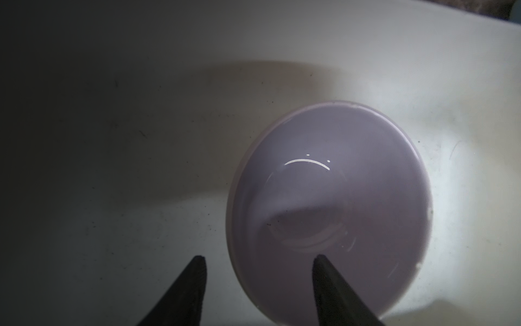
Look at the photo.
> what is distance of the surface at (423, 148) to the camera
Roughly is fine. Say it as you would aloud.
Seventeen centimetres
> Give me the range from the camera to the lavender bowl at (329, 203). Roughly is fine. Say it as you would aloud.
Fourteen centimetres
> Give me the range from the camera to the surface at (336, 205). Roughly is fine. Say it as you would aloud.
Fourteen centimetres
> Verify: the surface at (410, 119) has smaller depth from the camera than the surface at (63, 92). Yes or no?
No
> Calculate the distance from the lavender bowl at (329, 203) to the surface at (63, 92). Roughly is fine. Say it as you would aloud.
Twenty-one centimetres
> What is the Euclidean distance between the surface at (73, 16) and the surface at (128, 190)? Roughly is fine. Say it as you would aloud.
Twelve centimetres
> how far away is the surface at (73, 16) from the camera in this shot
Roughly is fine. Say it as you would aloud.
Thirteen centimetres
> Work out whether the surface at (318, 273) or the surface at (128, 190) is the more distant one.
The surface at (128, 190)
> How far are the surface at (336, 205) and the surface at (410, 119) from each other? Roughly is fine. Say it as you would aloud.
Eleven centimetres
